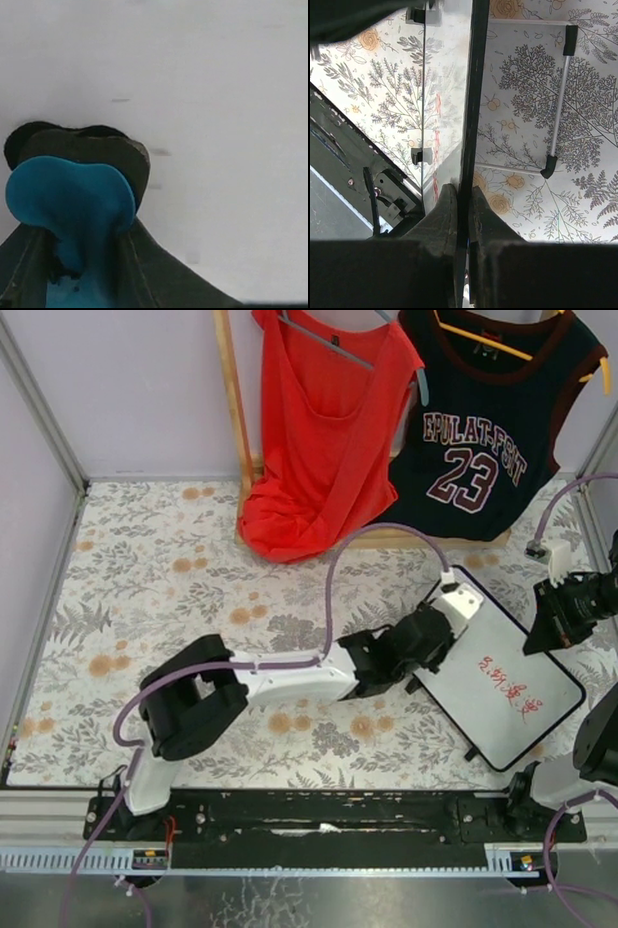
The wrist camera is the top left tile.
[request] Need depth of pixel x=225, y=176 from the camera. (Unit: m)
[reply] 0.263 metres, roughly.
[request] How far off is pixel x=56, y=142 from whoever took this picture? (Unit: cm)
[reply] 11.9 centimetres, roughly.
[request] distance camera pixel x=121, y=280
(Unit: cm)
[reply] Approximately 11.4 centimetres.
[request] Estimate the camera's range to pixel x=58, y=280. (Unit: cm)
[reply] 13.0 centimetres, roughly.
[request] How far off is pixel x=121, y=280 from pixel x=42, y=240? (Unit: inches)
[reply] It's about 0.9 inches.
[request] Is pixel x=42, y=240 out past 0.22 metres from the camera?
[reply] No
